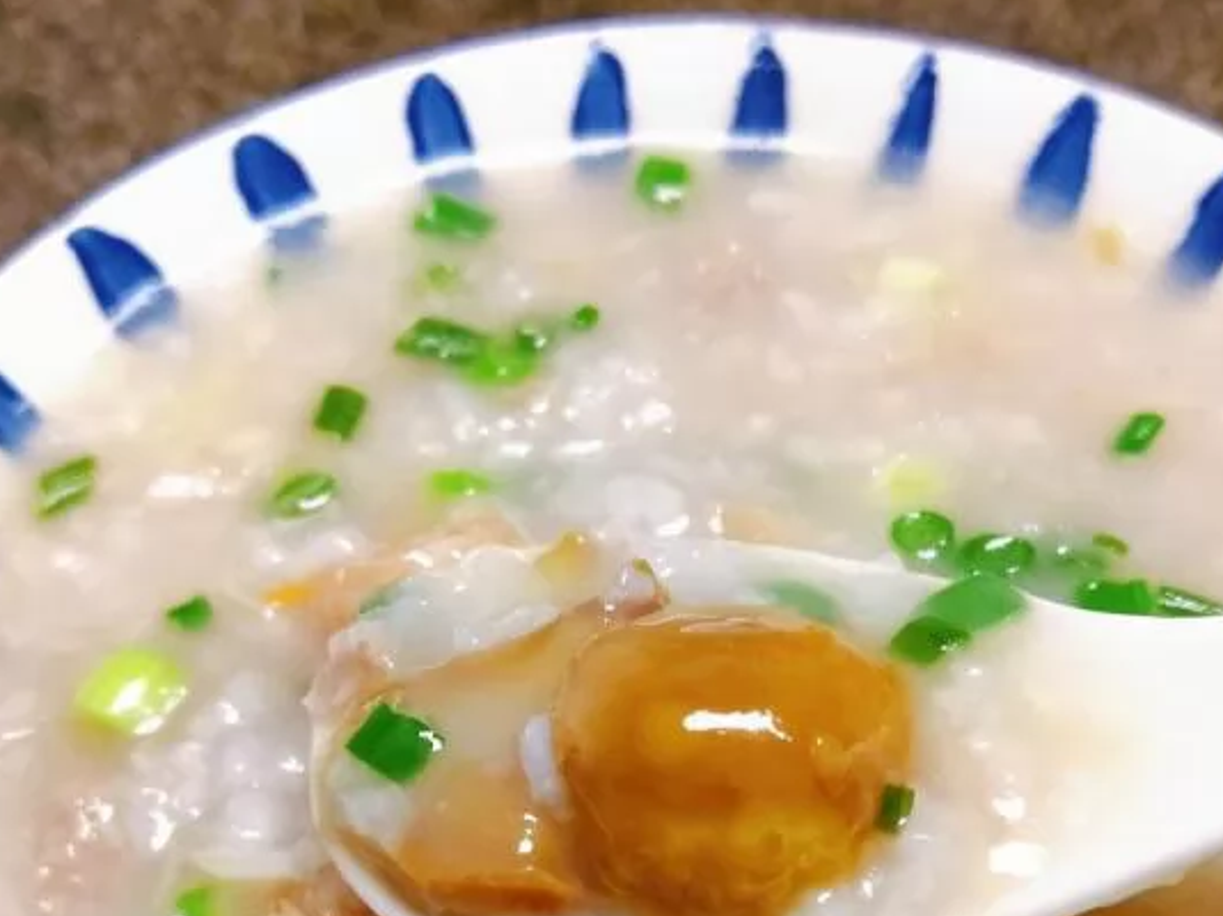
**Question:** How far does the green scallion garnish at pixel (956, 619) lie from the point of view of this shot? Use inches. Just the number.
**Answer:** 9.0

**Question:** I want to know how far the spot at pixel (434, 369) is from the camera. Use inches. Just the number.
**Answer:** 11.3

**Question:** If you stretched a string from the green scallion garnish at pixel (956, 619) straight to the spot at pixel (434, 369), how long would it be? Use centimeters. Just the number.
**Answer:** 8.5

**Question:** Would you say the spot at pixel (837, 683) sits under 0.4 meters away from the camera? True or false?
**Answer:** true

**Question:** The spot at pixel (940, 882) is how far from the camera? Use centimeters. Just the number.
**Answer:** 21.7

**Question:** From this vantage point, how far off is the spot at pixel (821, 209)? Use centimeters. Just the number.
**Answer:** 30.1

